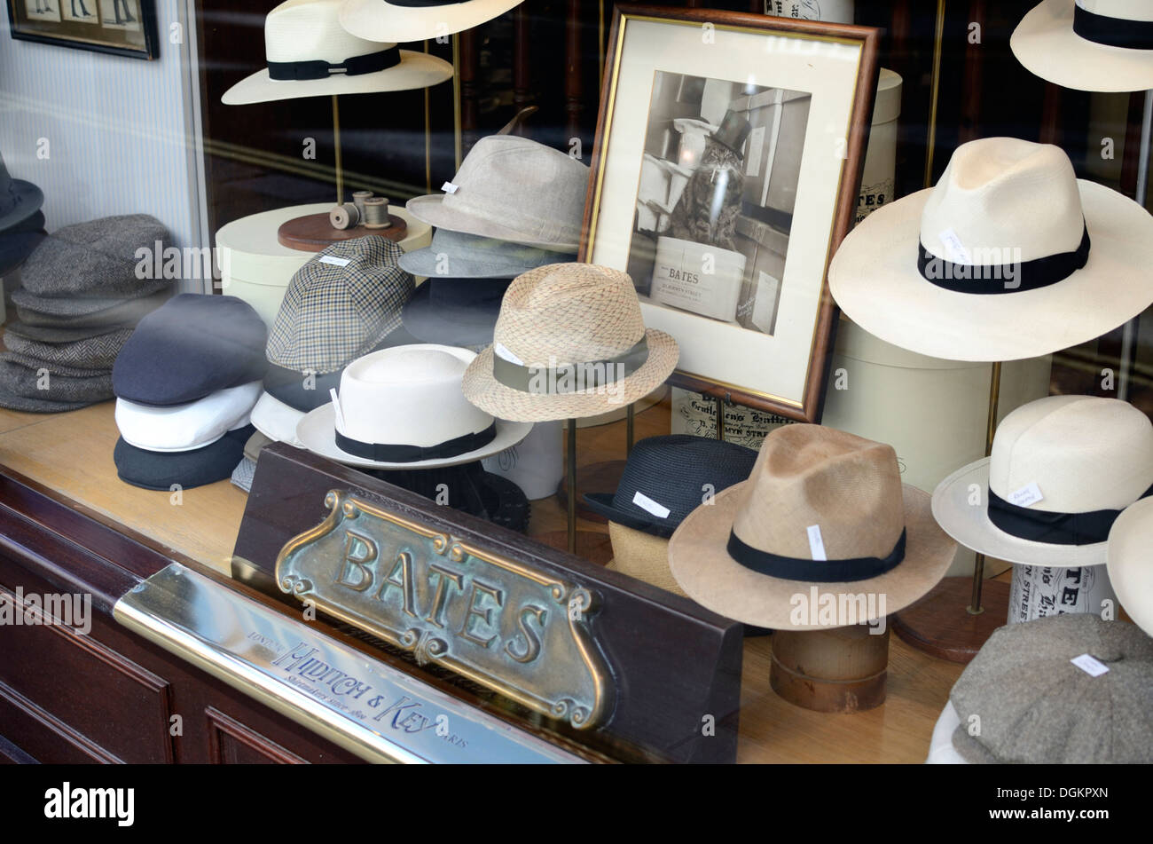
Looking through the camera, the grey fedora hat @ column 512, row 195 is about 2.52 meters away.
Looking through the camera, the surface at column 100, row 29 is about 3.00 meters away.
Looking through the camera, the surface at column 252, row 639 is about 2.40 meters away.
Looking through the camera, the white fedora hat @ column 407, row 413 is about 2.43 meters away.
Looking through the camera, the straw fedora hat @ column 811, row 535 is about 2.08 meters away.
